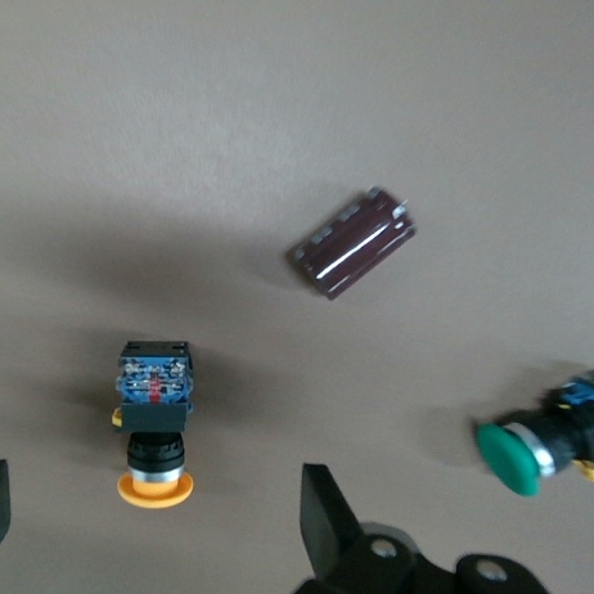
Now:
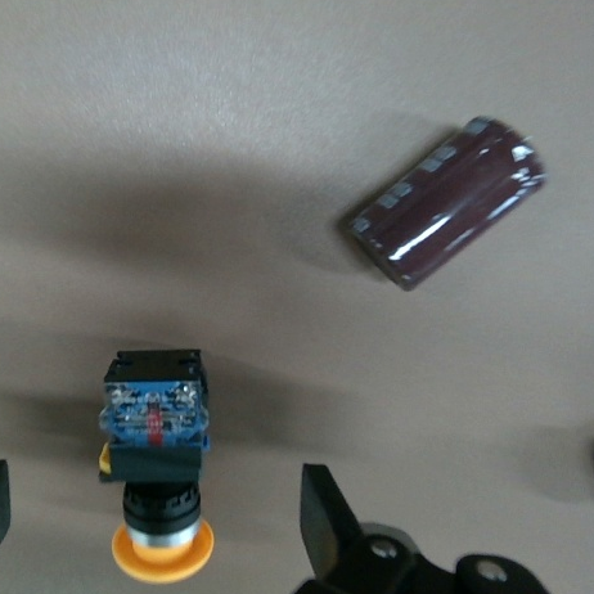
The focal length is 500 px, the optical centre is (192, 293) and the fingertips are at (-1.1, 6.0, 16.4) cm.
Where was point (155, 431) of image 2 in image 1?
[155, 393]
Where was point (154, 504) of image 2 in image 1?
[151, 449]
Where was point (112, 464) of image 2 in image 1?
[123, 418]
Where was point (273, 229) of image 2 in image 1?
[240, 257]
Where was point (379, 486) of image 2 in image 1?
[318, 449]
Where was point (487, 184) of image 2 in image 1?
[378, 231]
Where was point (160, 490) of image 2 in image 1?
[156, 439]
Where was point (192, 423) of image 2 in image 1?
[181, 388]
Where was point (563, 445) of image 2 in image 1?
[449, 421]
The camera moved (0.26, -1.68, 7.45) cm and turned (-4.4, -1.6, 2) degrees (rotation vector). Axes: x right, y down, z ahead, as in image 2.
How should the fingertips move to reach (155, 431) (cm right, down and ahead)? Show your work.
Same point in image 1: (155, 393)
Lens distortion: small
Corrected for the turn = (155, 393) rotated by (4.4, 1.6, -2) degrees = (172, 354)
Shift in y = 354 - 431 = -77 px
Pixels from centre = 354 - 293 = 61 px
Depth = (focal length · move down - pixels from centre · move ahead) / shift = (500 · (-1.68) - 61 · 7.45) / (-77) = (-840 - 454.45) / (-77) = -1294.45 / (-77) = 16.8 cm
Right of the camera = (x - centre x) · depth / focal length = (155 - 192) · 16.8 / 500 = -1.2 cm
Down from the camera = (y - centre y) · depth / focal length = (431 - 293) · 16.8 / 500 = 4.6 cm
From the fingertips = (right, down, depth) - fingertips = (-1.2, 4.6, 16.8) - (-1.1, 6.0, 16.4) = (-0.1, -1.4, 0.4) cm
Between the fingers? maybe
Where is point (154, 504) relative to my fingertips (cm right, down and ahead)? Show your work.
Same point in image 1: (151, 449)
Lens distortion: small
Corrected for the turn = (151, 449) rotated by (4.4, 1.6, -2) degrees = (170, 409)
Shift in y = 409 - 504 = -95 px
Pixels from centre = 409 - 293 = 116 px
Depth = (focal length · move down - pixels from centre · move ahead) / shift = (500 · (-1.68) - 116 · 7.45) / (-95) = (-840 - 864.2) / (-95) = -1704.2 / (-95) = 17.9 cm
Right of the camera = (x - centre x) · depth / focal length = (154 - 192) · 17.9 / 500 = -1.4 cm
Down from the camera = (y - centre y) · depth / focal length = (504 - 293) · 17.9 / 500 = 7.6 cm
From the fingertips = (right, down, depth) - fingertips = (-1.4, 7.6, 17.9) - (-1.1, 6.0, 16.4) = (-0.3, 1.6, 1.5) cm
Between the fingers? maybe
